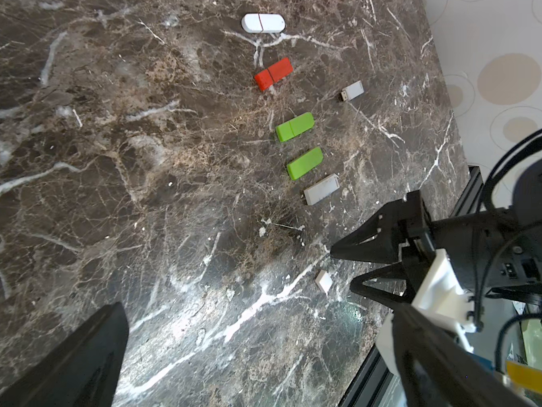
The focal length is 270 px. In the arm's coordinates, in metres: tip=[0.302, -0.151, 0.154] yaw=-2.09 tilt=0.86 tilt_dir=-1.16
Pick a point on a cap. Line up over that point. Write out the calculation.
Cap: at (323, 281)
Where the gripper would land: (150, 264)
Error right in the image ≈ 0.194 m
Error up in the image ≈ -0.034 m
Image right, in the arm's axes = (cos(yaw), sin(yaw)) = (cos(-2.09), sin(-2.09)) = (-0.496, -0.868)
Image up, in the arm's axes = (-sin(yaw), cos(yaw)) = (0.868, -0.496)
Move = error right * image right + error up * image up = 0.194 * (-0.496, -0.868) + (-0.034) * (0.868, -0.496) = (-0.126, -0.152) m
New position = tip + move = (0.302, -0.151) + (-0.126, -0.152) = (0.176, -0.303) m
Distance to move = sqrt((-0.126)^2 + (-0.152)^2) = 0.197 m
Already lined up (within 0.02 m)? 0.197 >= 0.02, so no
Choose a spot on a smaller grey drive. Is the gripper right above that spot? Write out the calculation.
Smaller grey drive: at (351, 90)
Where the gripper would land: (150, 264)
Error right in the image ≈ 0.263 m
Error up in the image ≈ 0.201 m
Image right, in the arm's axes = (cos(yaw), sin(yaw)) = (cos(-2.09), sin(-2.09)) = (-0.496, -0.868)
Image up, in the arm's axes = (-sin(yaw), cos(yaw)) = (0.868, -0.496)
Move = error right * image right + error up * image up = 0.263 * (-0.496, -0.868) + 0.201 * (0.868, -0.496) = (0.044, -0.328) m
New position = tip + move = (0.302, -0.151) + (0.044, -0.328) = (0.346, -0.479) m
Distance to move = sqrt(0.044^2 + (-0.328)^2) = 0.331 m
Lined up (within 0.02 m)? 0.331 >= 0.02, so no
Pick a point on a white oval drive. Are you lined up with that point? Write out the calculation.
White oval drive: at (263, 23)
Where the gripper would land: (150, 264)
Error right in the image ≈ 0.103 m
Error up in the image ≈ 0.233 m
Image right, in the arm's axes = (cos(yaw), sin(yaw)) = (cos(-2.09), sin(-2.09)) = (-0.496, -0.868)
Image up, in the arm's axes = (-sin(yaw), cos(yaw)) = (0.868, -0.496)
Move = error right * image right + error up * image up = 0.103 * (-0.496, -0.868) + 0.233 * (0.868, -0.496) = (0.151, -0.205) m
New position = tip + move = (0.302, -0.151) + (0.151, -0.205) = (0.453, -0.356) m
Distance to move = sqrt(0.151^2 + (-0.205)^2) = 0.255 m
Lined up (within 0.02 m)? 0.255 >= 0.02, so no
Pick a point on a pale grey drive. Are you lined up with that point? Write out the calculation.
Pale grey drive: at (320, 189)
Where the gripper would land: (150, 264)
Error right in the image ≈ 0.194 m
Error up in the image ≈ 0.065 m
Image right, in the arm's axes = (cos(yaw), sin(yaw)) = (cos(-2.09), sin(-2.09)) = (-0.496, -0.868)
Image up, in the arm's axes = (-sin(yaw), cos(yaw)) = (0.868, -0.496)
Move = error right * image right + error up * image up = 0.194 * (-0.496, -0.868) + 0.065 * (0.868, -0.496) = (-0.040, -0.201) m
New position = tip + move = (0.302, -0.151) + (-0.040, -0.201) = (0.262, -0.352) m
Distance to move = sqrt((-0.040)^2 + (-0.201)^2) = 0.205 m
Lined up (within 0.02 m)? 0.205 >= 0.02, so no
